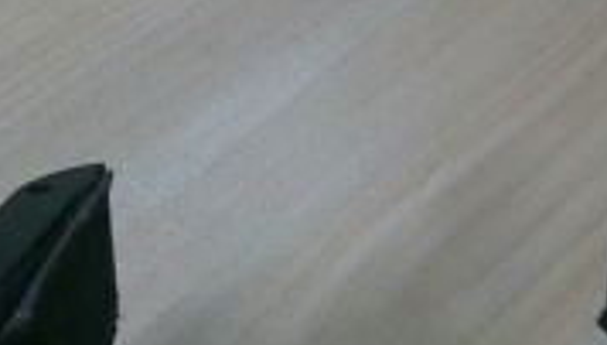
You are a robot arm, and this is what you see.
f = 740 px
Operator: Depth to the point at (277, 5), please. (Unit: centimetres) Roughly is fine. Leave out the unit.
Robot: 15
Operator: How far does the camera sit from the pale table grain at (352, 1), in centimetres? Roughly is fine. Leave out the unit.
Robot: 16
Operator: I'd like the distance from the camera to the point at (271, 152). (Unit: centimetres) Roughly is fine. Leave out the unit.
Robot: 14
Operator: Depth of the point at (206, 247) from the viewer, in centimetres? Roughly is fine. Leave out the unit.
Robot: 13
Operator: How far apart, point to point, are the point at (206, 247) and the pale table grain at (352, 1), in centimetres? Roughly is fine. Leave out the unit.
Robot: 6
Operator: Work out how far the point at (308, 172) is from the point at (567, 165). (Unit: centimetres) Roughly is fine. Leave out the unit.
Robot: 5
